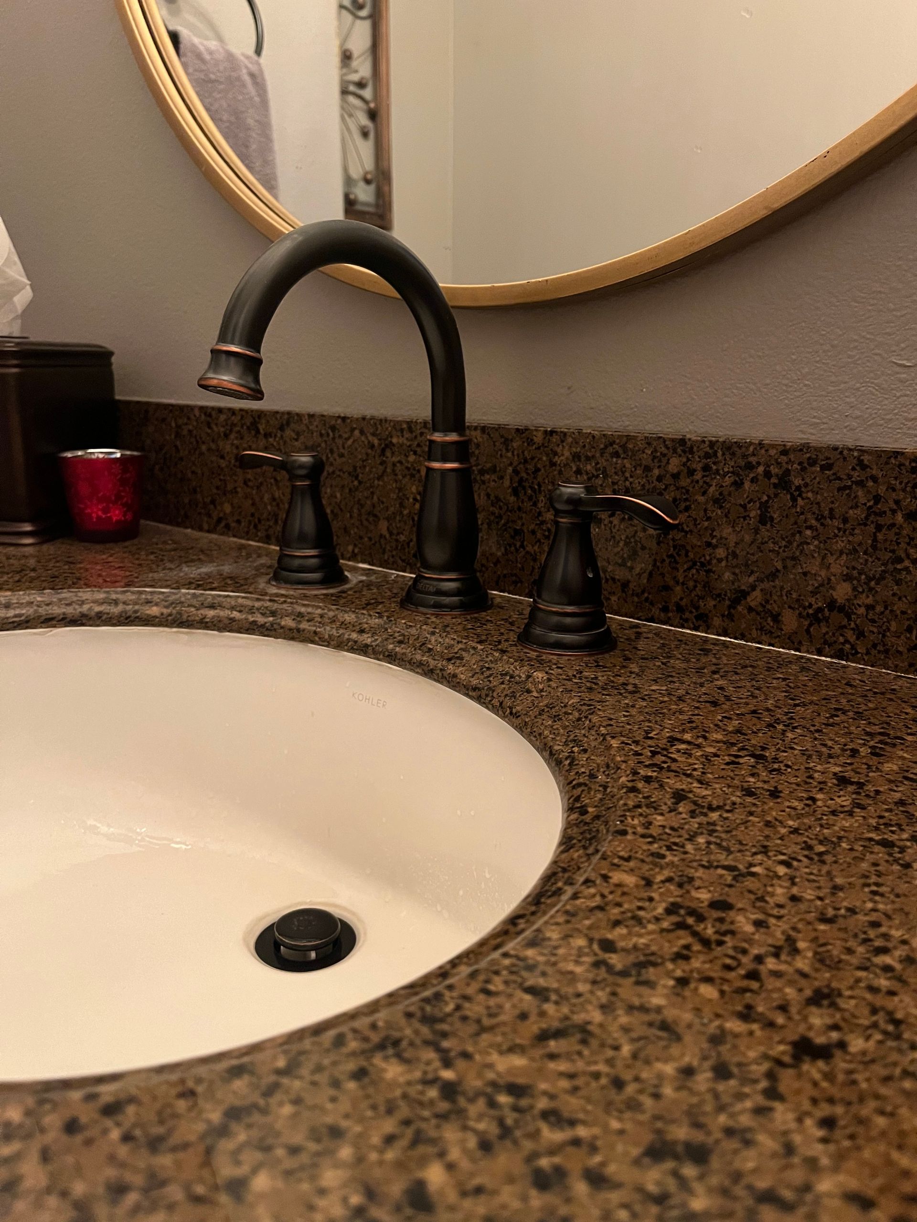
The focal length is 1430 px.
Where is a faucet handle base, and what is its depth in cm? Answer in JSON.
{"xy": [568, 629], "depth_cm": 81.2}
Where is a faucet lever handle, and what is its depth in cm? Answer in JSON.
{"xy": [580, 570], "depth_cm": 81.3}
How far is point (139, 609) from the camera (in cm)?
91.6
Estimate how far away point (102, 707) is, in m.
0.928
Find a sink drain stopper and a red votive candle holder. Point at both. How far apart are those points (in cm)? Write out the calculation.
Sink drain stopper: at (304, 940), depth: about 77.8 cm
Red votive candle holder: at (103, 492), depth: about 106.9 cm
Difference across the image: about 32.3 cm
Depth difference = 106.9 - 77.8 = 29.1 cm
Straight-line distance = sqrt(difference across the image^2 + depth difference^2) = sqrt(32.3^2 + 29.1^2) = 43.5 cm
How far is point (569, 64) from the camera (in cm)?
86.3
